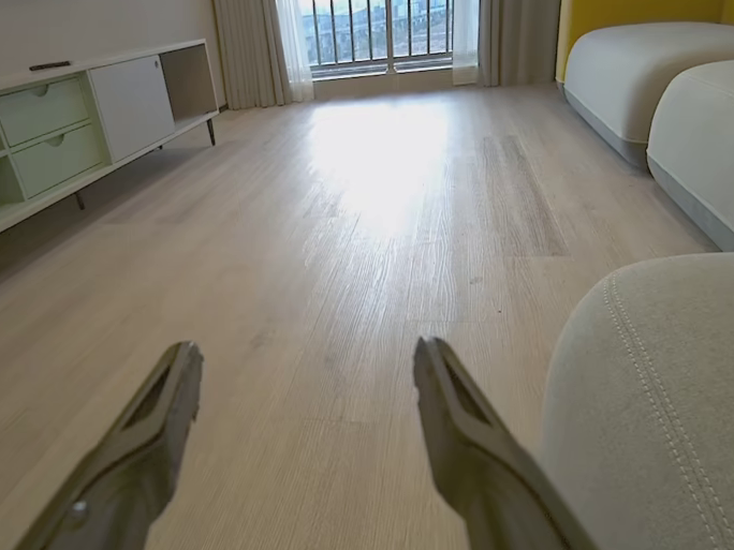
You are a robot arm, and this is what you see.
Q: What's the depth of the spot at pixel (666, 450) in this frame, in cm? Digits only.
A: 32.6
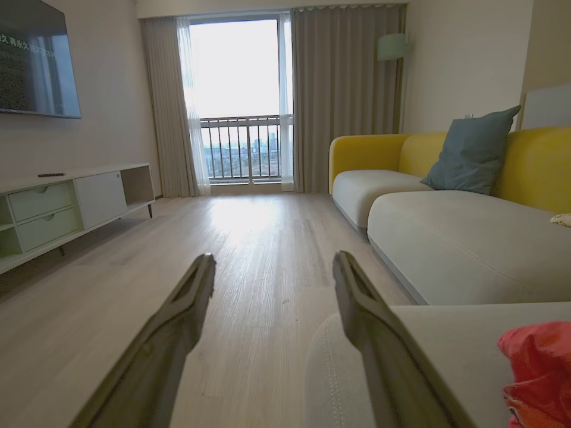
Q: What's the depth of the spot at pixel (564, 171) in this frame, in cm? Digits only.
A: 111.7
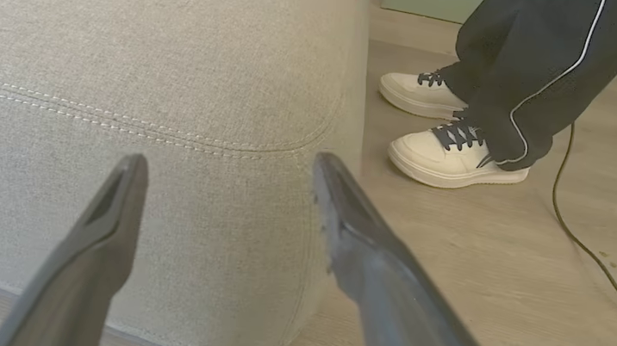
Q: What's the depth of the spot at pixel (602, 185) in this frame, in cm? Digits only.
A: 97.1
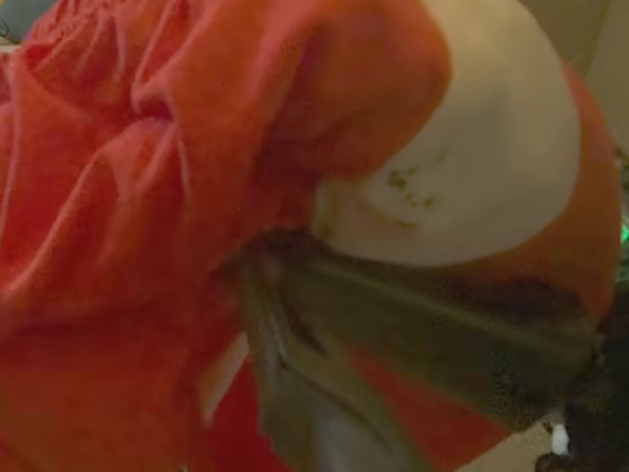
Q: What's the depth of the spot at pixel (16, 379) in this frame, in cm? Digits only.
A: 10.4
